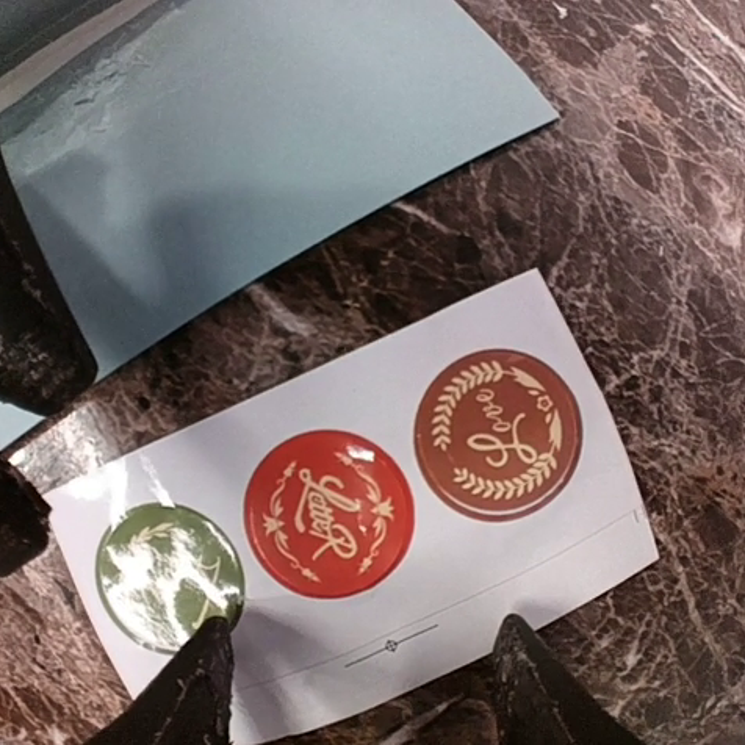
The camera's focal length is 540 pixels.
### Rotate the picture so its left edge becomes the top. Is the brown sticker at <498, 439> now above or below the round red sticker at <329, 506>?
Below.

### Starting from the middle of the photo, should the arm slide right or left to touch the green sticker at <168, 565>?
Left.

### On which side should I place a label so it sits over the brown sticker at <498, 439>, left or right?
Right.

### Starting at the round red sticker at <329, 506> in the picture, which direction, left or right, leads horizontally to the green sticker at <168, 565>?
Left.

### Turn the image upside down: which of the green sticker at <168, 565> or the brown sticker at <498, 439> would now appear higher?
The green sticker.

